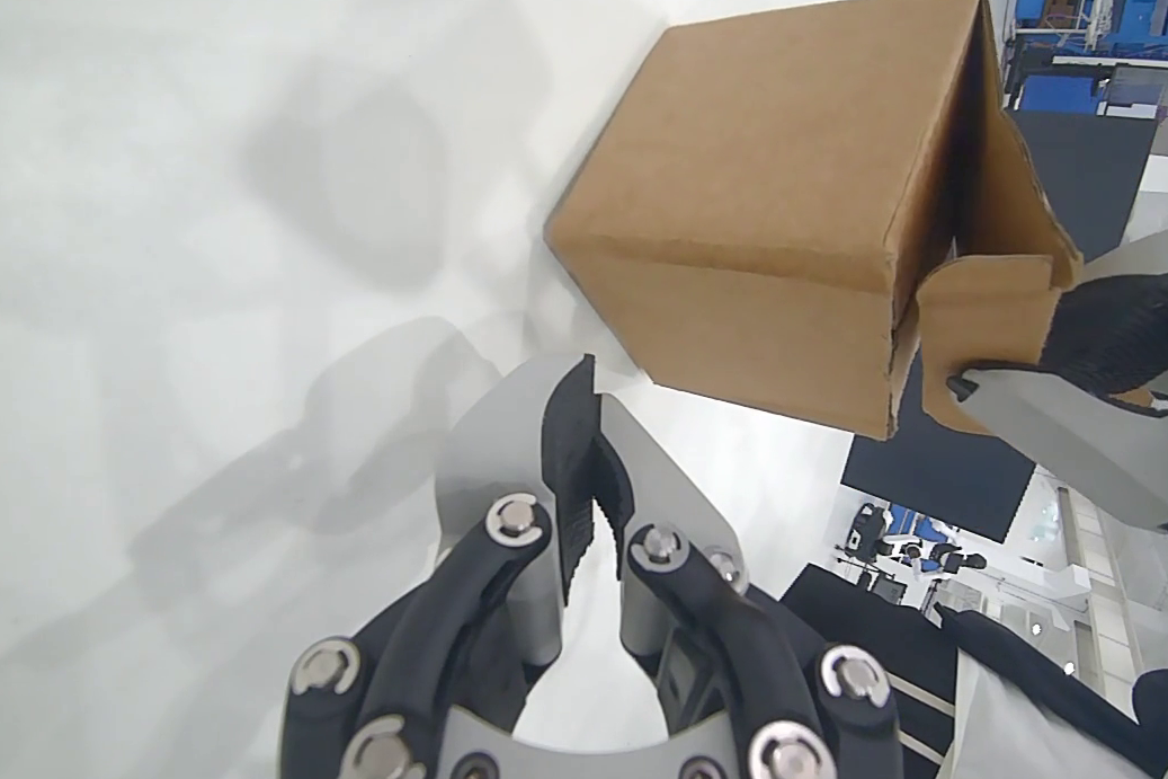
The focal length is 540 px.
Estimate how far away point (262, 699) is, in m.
0.11
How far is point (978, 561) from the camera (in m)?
5.79
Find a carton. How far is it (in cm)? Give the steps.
Location: (788, 220)
Edges: (562, 266), (1047, 197)
Size in pixels = √((1047 − 562)² + (266 − 197)²) = 490 px
Actual size ≈ 10.4 cm
Distance from the camera = focal length × actual size ÷ size in pixels = 540 × 10.4 ÷ 490 = 11.5 cm
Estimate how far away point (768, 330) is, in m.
0.13
